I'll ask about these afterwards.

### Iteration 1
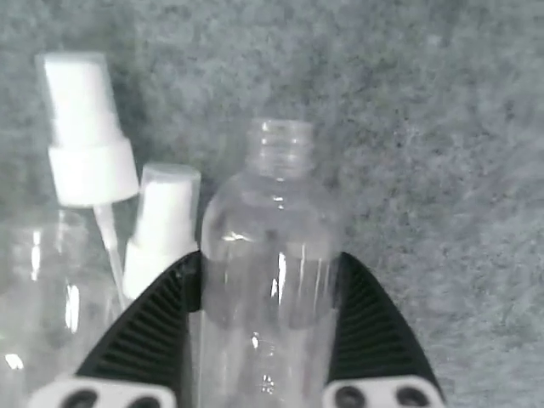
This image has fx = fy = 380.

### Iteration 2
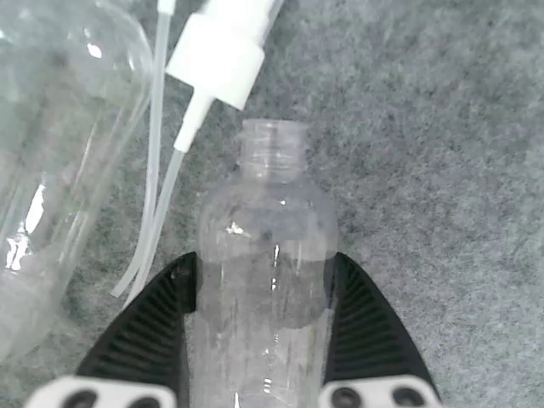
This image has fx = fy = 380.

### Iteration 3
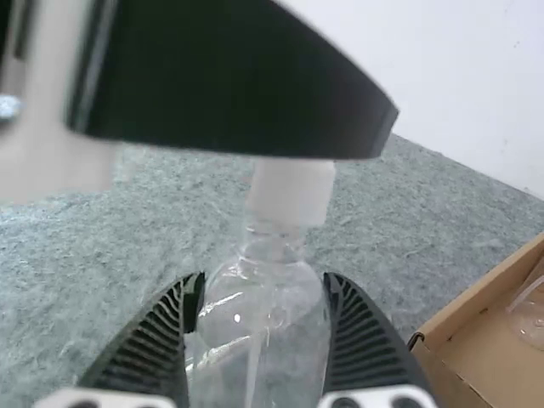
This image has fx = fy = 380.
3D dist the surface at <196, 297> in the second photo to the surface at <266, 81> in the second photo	7.1cm
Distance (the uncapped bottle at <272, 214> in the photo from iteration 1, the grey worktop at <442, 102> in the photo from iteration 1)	6.7cm
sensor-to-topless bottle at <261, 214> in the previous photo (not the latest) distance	12.1cm
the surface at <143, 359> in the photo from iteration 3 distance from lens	8.5cm
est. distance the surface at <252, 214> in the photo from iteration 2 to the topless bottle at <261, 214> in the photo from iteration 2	0.3cm
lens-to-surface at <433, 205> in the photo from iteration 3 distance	35.0cm
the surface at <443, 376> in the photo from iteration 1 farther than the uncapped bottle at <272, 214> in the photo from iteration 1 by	3.4cm
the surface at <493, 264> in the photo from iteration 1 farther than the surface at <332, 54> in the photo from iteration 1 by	2.1cm
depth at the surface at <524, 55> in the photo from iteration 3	36.8cm
